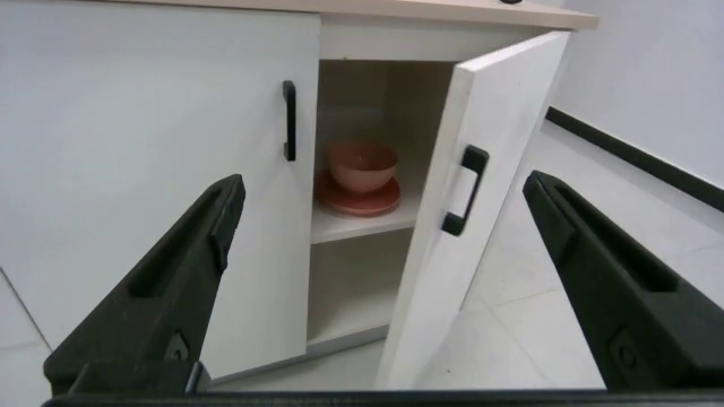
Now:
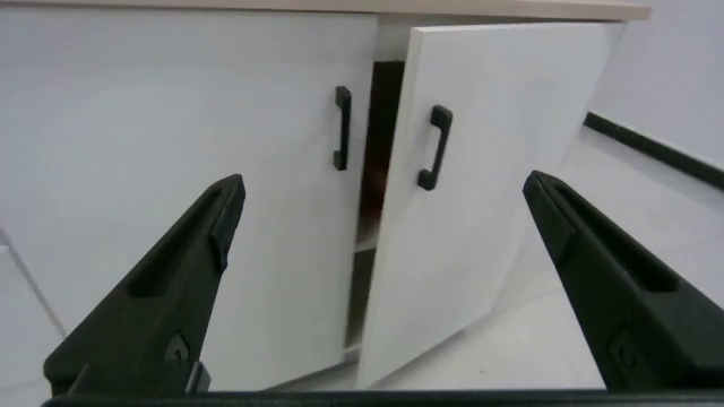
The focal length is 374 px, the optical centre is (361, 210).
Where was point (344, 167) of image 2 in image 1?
[293, 158]
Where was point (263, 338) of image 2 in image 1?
[222, 324]
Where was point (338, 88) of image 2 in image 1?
[285, 83]
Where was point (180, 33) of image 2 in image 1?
[126, 25]
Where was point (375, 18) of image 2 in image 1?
[318, 18]
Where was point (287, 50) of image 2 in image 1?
[231, 45]
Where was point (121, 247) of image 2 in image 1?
[77, 225]
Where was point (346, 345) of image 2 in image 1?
[308, 337]
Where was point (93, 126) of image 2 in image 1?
[46, 108]
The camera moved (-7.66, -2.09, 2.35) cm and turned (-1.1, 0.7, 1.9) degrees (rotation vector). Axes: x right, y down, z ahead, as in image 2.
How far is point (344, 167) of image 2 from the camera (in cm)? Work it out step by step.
In image 1: (293, 158)
Lens distortion: small
Without the rotation = (293, 158) rotated by (1.1, -0.7, -1.9) degrees = (286, 153)
Disparity in x = 286 - 344 = -58 px
Pixels from centre = 286 - 361 = -75 px
Depth = (focal length * move right - pixels from centre * move ahead) / disparity = (374 * (-7.66) - (-75) * 2.35) / (-58) = (-2864.84 - (-176.25)) / (-58) = -2688.59 / (-58) = 46.4 cm
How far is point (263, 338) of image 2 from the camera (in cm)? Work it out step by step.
In image 1: (222, 324)
Lens distortion: small
Without the rotation = (222, 324) rotated by (1.1, -0.7, -1.9) degrees = (221, 321)
Disparity in x = 221 - 263 = -42 px
Pixels from centre = 221 - 361 = -140 px
Depth = (focal length * move right - pixels from centre * move ahead) / disparity = (374 * (-7.66) - (-140) * 2.35) / (-42) = (-2864.84 - (-329)) / (-42) = -2535.84 / (-42) = 60.4 cm
